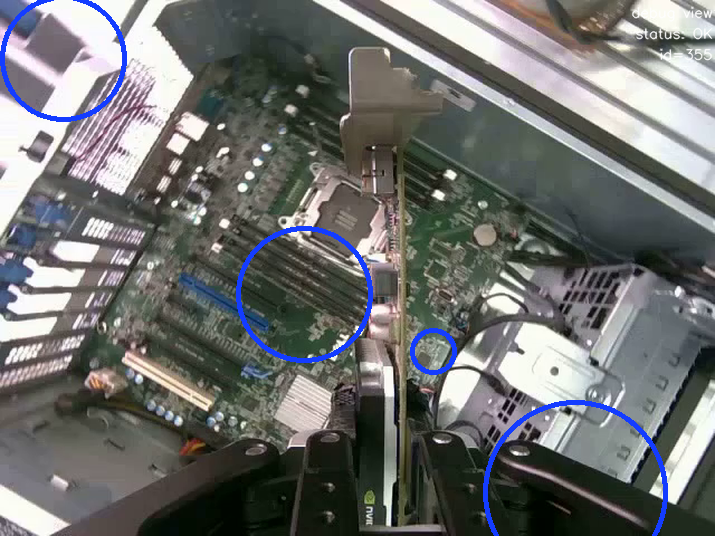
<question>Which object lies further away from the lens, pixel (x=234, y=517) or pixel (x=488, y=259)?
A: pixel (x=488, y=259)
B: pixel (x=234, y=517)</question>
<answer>A</answer>
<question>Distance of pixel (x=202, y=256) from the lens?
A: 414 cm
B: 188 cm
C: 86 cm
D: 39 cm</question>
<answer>D</answer>
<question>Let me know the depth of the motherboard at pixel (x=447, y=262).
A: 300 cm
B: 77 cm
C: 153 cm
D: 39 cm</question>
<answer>D</answer>
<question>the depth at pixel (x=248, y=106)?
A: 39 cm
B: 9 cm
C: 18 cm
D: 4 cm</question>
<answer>A</answer>
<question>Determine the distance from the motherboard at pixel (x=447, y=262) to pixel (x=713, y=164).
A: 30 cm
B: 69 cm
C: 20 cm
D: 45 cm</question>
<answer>C</answer>
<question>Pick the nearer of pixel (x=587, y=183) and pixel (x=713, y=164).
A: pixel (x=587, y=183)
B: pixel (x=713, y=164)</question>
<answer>B</answer>
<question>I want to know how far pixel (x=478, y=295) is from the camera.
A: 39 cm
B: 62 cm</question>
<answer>A</answer>
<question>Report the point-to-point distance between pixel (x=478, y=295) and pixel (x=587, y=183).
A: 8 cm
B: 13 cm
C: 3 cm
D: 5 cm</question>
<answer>B</answer>
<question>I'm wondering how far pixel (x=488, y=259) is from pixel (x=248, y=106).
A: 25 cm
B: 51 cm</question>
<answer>A</answer>
